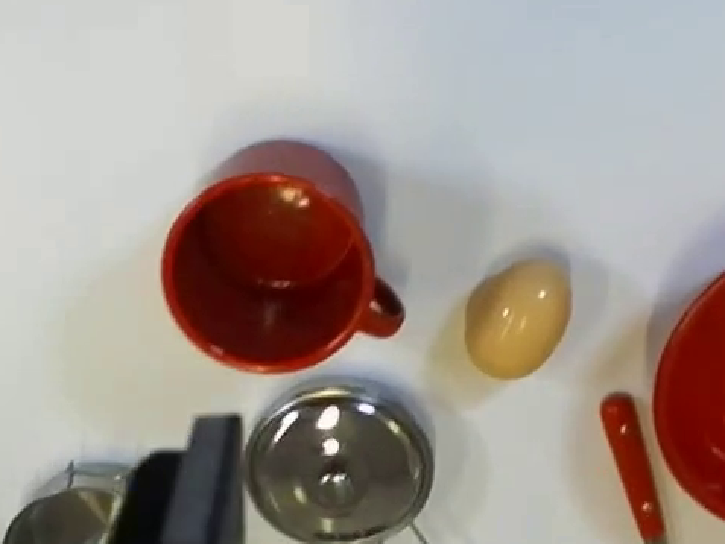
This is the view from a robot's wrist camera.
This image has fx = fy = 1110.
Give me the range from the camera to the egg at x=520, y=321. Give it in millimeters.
About 529 mm.

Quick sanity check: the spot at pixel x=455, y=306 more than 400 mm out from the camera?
Yes.

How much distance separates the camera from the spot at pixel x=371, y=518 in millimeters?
About 588 mm.

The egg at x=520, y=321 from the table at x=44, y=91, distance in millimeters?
About 253 mm.

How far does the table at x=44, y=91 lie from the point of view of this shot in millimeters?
About 538 mm.

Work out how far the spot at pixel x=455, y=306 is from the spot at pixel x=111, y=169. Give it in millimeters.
About 185 mm.

